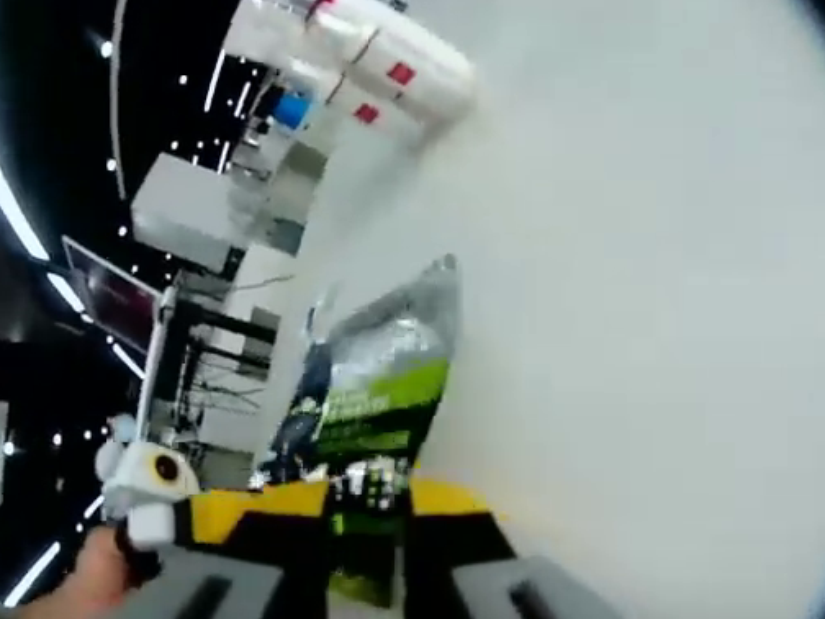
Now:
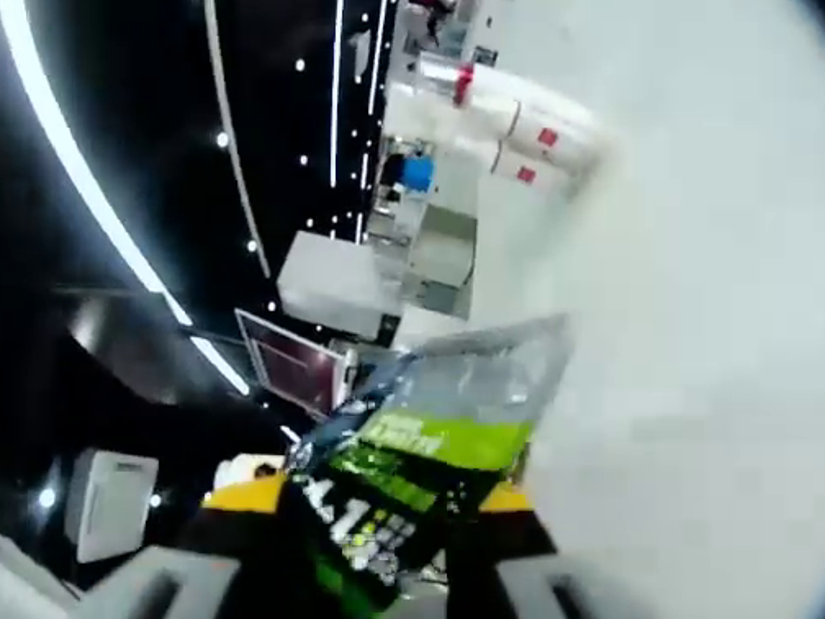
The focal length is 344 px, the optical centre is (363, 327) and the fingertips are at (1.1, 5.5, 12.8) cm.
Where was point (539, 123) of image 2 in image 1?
[394, 56]
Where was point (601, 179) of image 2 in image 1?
[458, 127]
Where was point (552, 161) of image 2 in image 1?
[405, 102]
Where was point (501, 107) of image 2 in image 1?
[354, 31]
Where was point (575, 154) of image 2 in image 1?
[432, 97]
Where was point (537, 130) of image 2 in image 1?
[390, 63]
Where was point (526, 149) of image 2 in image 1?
[373, 84]
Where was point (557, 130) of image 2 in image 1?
[415, 67]
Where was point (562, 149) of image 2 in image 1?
[417, 90]
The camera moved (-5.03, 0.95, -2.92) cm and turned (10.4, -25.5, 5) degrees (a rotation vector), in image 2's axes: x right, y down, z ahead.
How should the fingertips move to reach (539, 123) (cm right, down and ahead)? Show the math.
Match in image 1: (394, 56)
Lens distortion: too large to triangulate
Depth by eye ≈ 20.0 cm
Right of the camera ≈ 13.2 cm
Down from the camera ≈ -15.4 cm
From the fingertips = (right, down, depth) - fingertips = (13.2, -15.4, 20.0) - (1.1, 5.5, 12.8) = (12.1, -20.9, 7.2) cm
Between the fingers? no
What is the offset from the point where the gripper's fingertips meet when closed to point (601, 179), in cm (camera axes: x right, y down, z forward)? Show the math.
Match in image 1: (458, 127)
Lens distortion: too large to triangulate
Depth by eye ≈ 20.2 cm
Right of the camera ≈ 18.6 cm
Down from the camera ≈ -11.6 cm
From the fingertips = (right, down, depth) - fingertips = (18.6, -11.6, 20.2) - (1.1, 5.5, 12.8) = (17.5, -17.1, 7.4) cm
Between the fingers? no
